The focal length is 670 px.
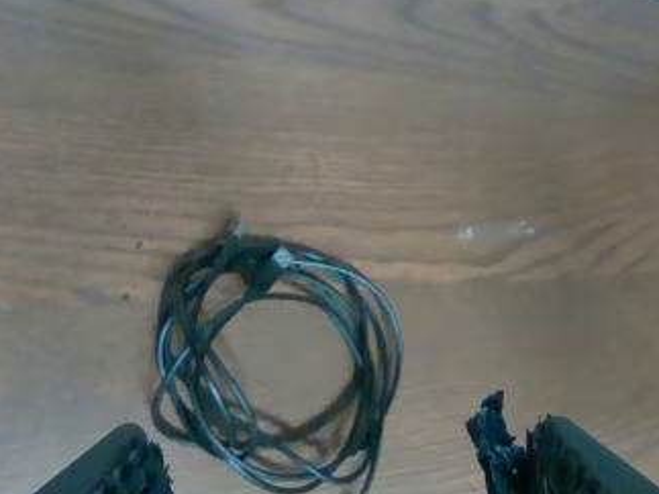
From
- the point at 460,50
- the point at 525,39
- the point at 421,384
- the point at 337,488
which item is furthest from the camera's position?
the point at 525,39

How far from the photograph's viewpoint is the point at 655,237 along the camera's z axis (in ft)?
2.187

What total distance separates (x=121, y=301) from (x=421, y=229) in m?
0.244

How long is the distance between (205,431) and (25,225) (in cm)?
17.1

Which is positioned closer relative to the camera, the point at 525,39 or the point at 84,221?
the point at 84,221

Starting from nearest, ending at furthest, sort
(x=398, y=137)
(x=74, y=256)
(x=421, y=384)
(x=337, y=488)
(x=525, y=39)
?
(x=74, y=256) < (x=337, y=488) < (x=421, y=384) < (x=398, y=137) < (x=525, y=39)

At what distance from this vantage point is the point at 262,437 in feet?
1.455

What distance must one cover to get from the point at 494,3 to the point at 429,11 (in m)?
0.088

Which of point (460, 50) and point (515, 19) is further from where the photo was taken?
point (515, 19)

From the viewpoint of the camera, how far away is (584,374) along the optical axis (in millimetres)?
576

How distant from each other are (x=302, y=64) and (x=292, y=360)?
0.788 ft

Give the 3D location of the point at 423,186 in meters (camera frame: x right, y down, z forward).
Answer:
(0.079, -0.051, 0.559)

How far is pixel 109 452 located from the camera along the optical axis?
81 mm

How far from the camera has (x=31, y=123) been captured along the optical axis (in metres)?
0.436

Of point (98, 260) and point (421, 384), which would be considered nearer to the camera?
point (98, 260)

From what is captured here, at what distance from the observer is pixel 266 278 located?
0.458 metres

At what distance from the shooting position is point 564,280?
59.7cm

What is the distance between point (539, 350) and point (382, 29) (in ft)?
1.025

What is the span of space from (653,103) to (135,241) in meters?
0.593

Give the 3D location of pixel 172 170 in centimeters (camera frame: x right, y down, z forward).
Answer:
(-11.0, -5.4, 46.8)

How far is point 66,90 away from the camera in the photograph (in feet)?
1.481

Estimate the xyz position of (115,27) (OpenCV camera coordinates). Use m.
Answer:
(-0.155, -0.159, 0.478)

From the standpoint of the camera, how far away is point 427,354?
51.5 cm
